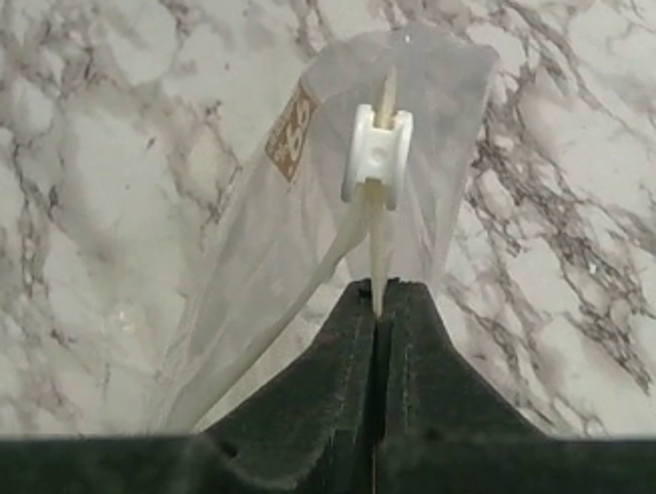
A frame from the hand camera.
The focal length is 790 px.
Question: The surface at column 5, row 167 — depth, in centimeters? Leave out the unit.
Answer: 48.5

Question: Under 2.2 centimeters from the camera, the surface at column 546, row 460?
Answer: Nope

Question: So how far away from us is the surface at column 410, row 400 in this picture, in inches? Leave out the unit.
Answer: 3.5

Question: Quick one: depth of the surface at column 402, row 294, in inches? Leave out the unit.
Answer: 5.3

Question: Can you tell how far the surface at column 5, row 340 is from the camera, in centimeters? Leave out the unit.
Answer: 43.7

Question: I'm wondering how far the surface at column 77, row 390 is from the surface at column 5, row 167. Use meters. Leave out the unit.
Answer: 0.146

